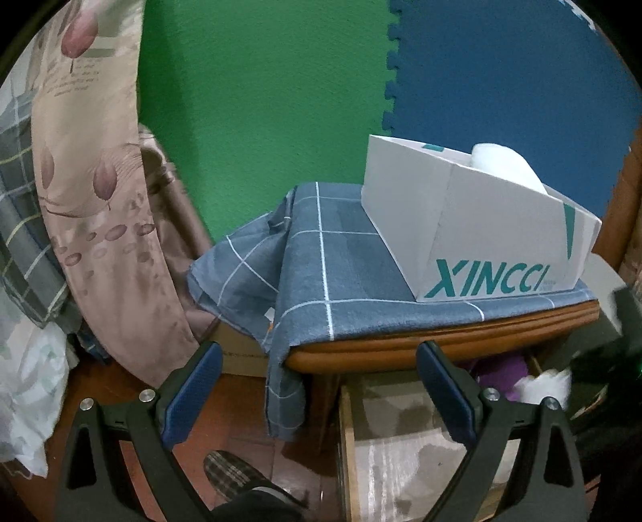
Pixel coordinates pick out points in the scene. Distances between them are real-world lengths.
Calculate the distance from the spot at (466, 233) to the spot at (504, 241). approximately 0.043 m
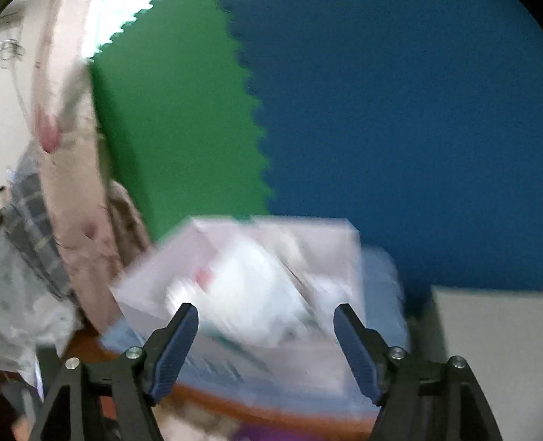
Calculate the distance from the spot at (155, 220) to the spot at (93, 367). approximately 0.794 m
